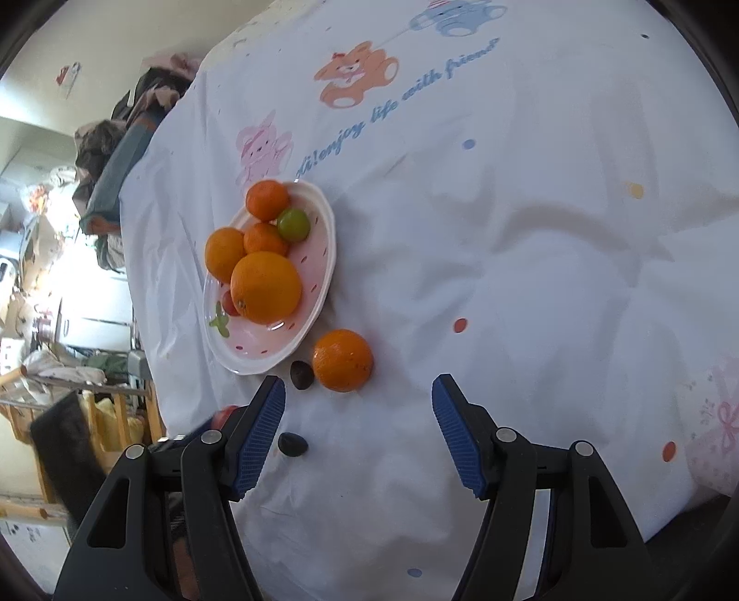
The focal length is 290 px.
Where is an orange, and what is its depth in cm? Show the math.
Position in the image: (342, 355)
Edges: (342, 329), (342, 391)
Size in the image = 391 - 329 = 62 px
Actual size ~ 4.2 cm
Depth = focal length * actual size / size in the image = 290 * 4.2 / 62 = 19.6 cm
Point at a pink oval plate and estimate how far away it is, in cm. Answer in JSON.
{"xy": [247, 347], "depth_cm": 26.8}
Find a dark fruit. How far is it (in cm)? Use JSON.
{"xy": [301, 372], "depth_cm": 22.4}
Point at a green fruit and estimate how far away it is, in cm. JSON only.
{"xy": [293, 226], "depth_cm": 25.0}
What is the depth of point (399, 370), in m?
0.184
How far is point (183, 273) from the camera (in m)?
0.360
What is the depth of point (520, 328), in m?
0.143
